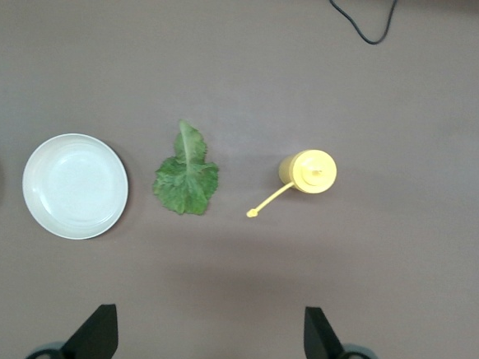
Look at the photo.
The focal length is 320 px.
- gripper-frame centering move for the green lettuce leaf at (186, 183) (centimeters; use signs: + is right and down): -8, -4
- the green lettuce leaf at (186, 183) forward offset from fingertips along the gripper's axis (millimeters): 440
